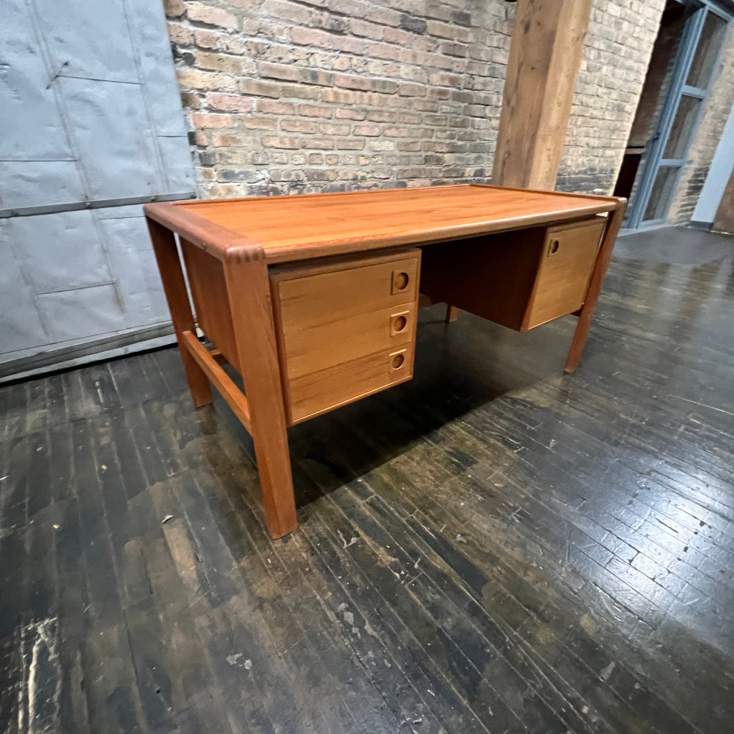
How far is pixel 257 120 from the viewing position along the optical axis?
70.2 inches

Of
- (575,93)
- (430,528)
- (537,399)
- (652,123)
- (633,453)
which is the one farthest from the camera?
(652,123)

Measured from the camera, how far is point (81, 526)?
3.34 ft

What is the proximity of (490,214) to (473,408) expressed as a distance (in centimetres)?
69

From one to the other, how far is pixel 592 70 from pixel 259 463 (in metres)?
3.85

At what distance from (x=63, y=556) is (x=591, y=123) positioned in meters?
4.27

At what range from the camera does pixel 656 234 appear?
4.38m

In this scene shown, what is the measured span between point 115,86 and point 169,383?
3.49ft

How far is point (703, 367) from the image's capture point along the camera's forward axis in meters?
1.80

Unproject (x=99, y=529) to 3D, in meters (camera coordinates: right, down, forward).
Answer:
(-0.67, 0.40, 1.01)

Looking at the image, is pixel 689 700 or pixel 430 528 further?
pixel 430 528

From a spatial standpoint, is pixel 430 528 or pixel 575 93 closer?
pixel 430 528

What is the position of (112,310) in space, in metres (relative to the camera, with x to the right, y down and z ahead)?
(-1.07, -0.24, 1.72)

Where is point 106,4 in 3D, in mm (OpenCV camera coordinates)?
(-844, -1175, 1317)

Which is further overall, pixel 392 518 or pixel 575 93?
pixel 575 93

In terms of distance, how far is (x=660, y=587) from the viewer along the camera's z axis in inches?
35.4

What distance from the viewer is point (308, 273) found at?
76 centimetres

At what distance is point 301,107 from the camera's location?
1.89 m

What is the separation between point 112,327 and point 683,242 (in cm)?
496

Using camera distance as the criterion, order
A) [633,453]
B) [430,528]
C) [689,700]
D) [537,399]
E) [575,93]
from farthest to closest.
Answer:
[575,93]
[537,399]
[633,453]
[430,528]
[689,700]

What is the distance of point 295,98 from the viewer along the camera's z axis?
6.07ft

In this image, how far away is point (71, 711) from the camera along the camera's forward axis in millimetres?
692

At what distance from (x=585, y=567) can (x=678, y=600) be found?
18 centimetres
